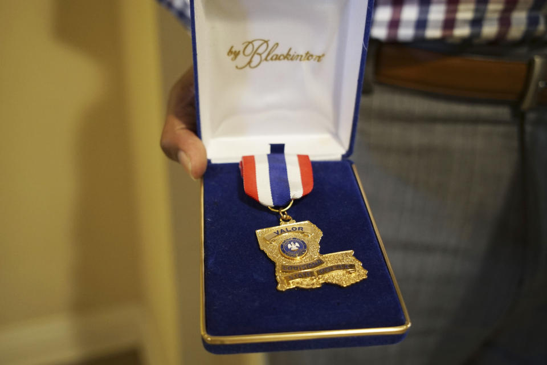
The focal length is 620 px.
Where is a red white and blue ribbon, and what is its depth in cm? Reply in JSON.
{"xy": [276, 177], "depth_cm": 31.0}
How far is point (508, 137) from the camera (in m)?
0.348
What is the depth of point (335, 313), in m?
0.255
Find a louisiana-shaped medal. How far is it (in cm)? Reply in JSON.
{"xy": [290, 232], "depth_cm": 28.4}
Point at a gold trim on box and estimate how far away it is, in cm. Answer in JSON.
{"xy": [298, 334], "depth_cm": 24.7}
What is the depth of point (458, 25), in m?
0.326
